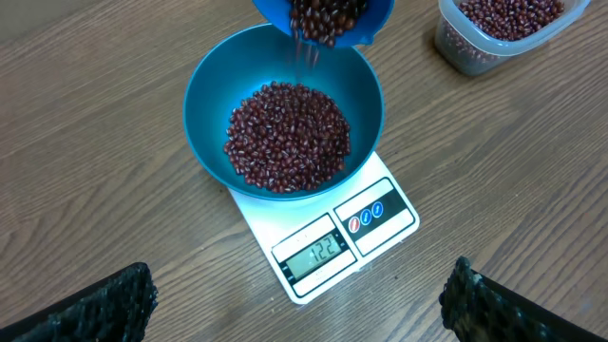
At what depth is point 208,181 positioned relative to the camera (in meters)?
0.344

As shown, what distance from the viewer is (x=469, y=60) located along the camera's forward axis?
36.1cm

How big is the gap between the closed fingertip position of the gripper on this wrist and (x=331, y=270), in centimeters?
21.6

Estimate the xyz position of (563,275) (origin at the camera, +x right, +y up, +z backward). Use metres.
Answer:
(0.267, -0.107, -0.316)

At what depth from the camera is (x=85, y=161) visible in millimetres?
351

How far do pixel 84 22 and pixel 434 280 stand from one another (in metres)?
0.546

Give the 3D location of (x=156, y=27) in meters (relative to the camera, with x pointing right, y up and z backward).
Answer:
(-0.202, 0.196, -0.415)

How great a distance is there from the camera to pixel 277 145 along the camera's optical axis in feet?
0.979

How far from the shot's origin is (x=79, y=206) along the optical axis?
334 millimetres

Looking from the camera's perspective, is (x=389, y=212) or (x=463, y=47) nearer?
(x=389, y=212)

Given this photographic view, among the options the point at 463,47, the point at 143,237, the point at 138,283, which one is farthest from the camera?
the point at 463,47

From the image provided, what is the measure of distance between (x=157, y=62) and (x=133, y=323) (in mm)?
389

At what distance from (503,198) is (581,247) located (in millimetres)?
91

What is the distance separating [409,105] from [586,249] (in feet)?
0.793

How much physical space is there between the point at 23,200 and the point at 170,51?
24.1 centimetres

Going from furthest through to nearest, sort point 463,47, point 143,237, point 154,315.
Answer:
point 463,47 > point 143,237 > point 154,315

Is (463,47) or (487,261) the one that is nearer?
(487,261)

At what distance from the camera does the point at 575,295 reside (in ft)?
1.015

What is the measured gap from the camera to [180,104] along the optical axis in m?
0.376

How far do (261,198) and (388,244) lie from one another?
0.489 feet

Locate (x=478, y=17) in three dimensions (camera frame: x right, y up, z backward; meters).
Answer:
(0.211, 0.188, -0.373)

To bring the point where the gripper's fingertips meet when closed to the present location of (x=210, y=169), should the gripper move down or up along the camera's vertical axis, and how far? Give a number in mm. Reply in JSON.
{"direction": "up", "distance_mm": 36}

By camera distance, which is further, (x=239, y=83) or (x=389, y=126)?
(x=389, y=126)

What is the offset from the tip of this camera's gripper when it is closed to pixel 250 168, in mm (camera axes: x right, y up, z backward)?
(-52, 37, -203)

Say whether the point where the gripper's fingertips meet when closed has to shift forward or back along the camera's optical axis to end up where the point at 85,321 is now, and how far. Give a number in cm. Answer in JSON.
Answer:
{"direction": "back", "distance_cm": 2.7}

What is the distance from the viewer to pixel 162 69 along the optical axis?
0.393 meters

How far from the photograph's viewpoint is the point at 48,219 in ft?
1.079
